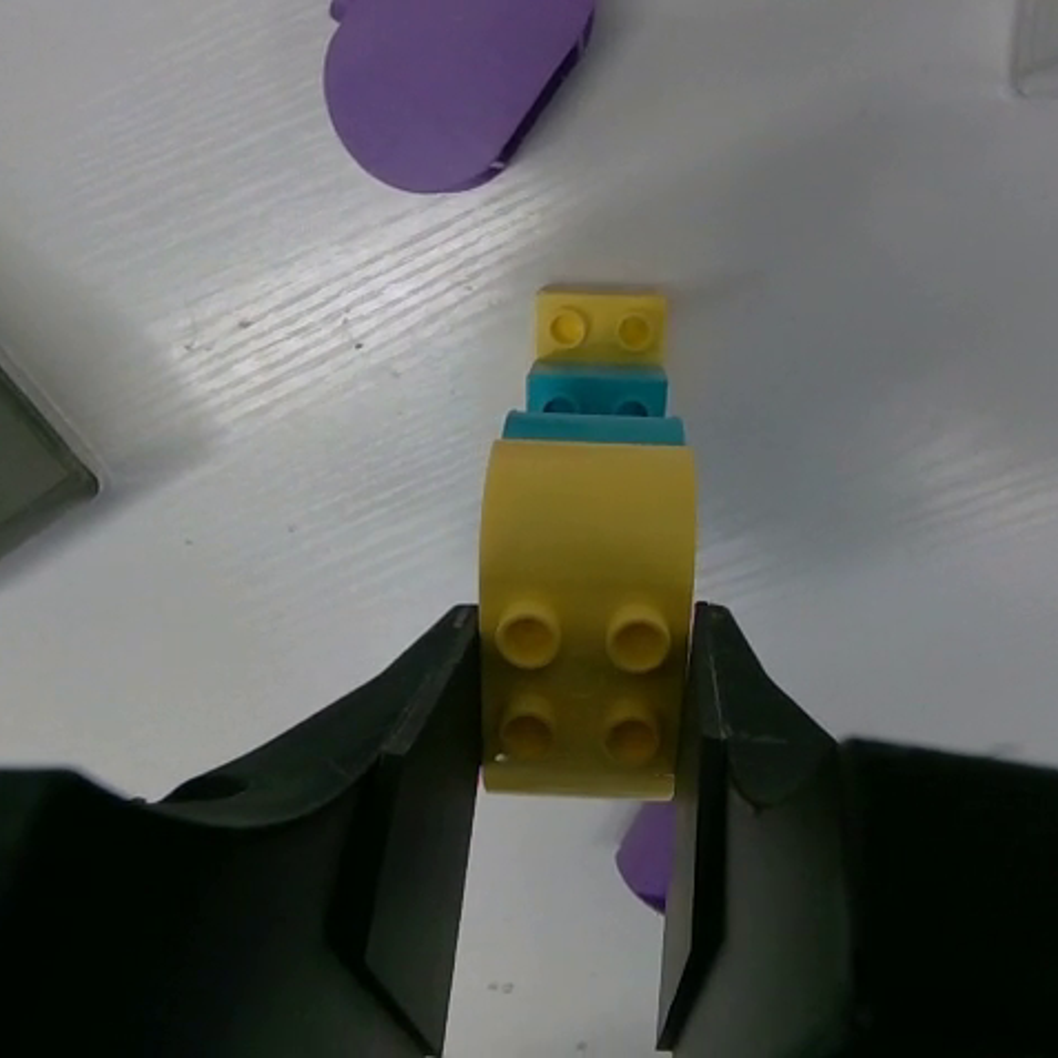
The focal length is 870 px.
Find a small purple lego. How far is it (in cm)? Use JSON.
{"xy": [442, 80], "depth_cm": 17.1}
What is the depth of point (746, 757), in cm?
8.4
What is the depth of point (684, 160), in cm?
20.5
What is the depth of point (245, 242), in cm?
21.2
